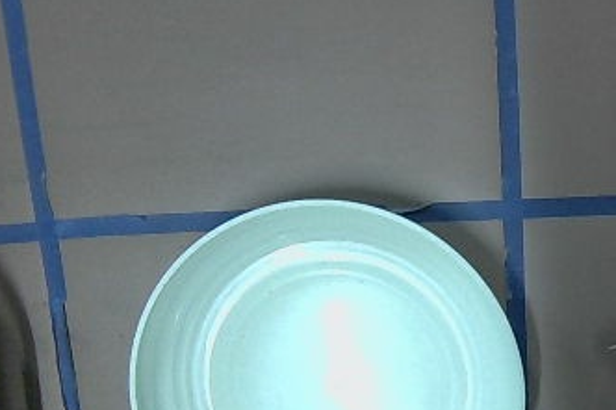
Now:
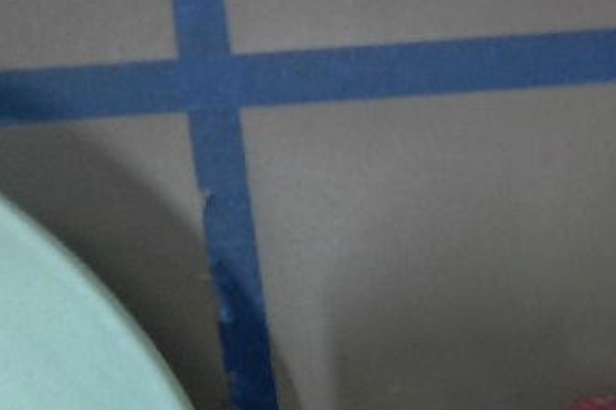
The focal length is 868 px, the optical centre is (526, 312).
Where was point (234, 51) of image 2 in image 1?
[522, 197]
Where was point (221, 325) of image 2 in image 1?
[508, 300]
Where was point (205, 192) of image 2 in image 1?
[506, 249]
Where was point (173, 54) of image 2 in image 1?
[500, 198]
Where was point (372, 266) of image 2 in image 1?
[567, 278]
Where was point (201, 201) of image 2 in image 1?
[505, 253]
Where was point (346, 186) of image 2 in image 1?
[560, 248]
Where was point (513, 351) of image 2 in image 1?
out of view
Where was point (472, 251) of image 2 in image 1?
[606, 274]
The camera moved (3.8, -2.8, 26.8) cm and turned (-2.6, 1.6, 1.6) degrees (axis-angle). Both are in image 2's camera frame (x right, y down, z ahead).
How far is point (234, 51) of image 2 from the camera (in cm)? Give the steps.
In image 1: (522, 197)
Lens distortion: small
Corrected for the turn = (522, 197) rotated by (2.6, -1.6, -1.6) degrees = (494, 157)
Parallax in x = 494 - 234 = 260 px
Pixels from centre = 494 - 526 = -32 px
Depth = (focal length × move right - pixels from centre × move ahead) / parallax = (868 × 3.8 - (-32) × 26.8) / 260 = (3298.4 - (-857.6)) / 260 = 4156 / 260 = 16.0 cm
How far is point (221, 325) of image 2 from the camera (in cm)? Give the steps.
In image 1: (508, 300)
Lens distortion: small
Corrected for the turn = (508, 300) rotated by (2.6, -1.6, -1.6) degrees = (483, 261)
Parallax in x = 483 - 221 = 262 px
Pixels from centre = 483 - 526 = -43 px
Depth = (focal length × move right - pixels from centre × move ahead) / parallax = (868 × 3.8 - (-43) × 26.8) / 262 = (3298.4 - (-1152.4)) / 262 = 4450.8 / 262 = 17.0 cm
